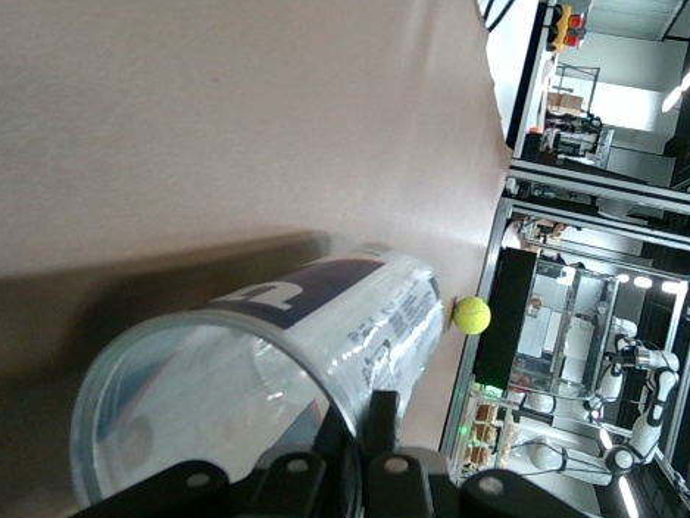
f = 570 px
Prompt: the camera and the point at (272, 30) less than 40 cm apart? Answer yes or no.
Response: Yes.

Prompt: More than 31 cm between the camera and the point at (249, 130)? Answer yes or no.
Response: No.

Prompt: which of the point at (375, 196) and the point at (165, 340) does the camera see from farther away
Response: point at (375, 196)

